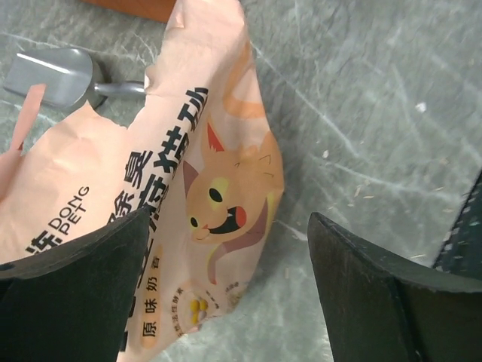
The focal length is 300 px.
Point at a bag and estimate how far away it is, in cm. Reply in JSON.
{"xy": [196, 160], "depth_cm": 20.5}
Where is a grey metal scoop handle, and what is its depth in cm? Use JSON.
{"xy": [129, 88], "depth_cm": 31.7}
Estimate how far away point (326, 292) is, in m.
0.118
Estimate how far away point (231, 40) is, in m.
0.200
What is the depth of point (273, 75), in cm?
33.6
